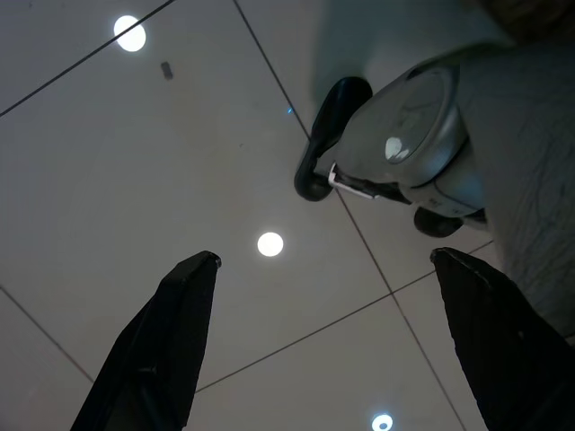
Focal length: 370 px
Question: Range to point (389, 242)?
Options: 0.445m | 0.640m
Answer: 0.640m

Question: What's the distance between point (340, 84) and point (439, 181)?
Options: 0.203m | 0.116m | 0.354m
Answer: 0.354m

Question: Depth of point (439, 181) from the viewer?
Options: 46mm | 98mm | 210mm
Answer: 210mm

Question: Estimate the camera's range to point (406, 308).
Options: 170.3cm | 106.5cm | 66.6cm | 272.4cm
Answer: 66.6cm

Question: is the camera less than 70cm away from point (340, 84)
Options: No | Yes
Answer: Yes

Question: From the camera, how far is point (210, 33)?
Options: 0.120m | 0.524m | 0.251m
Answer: 0.524m

